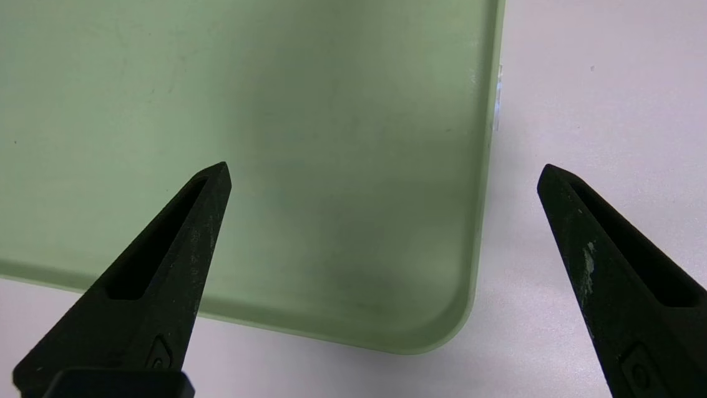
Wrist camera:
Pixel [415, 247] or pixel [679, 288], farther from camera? Pixel [415, 247]
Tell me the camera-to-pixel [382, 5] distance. 19.8 cm
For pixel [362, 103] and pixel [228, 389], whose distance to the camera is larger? Pixel [228, 389]
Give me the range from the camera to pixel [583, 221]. 9.4 cm
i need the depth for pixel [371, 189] 20.6 cm
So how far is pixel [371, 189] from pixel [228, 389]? 14.8 cm
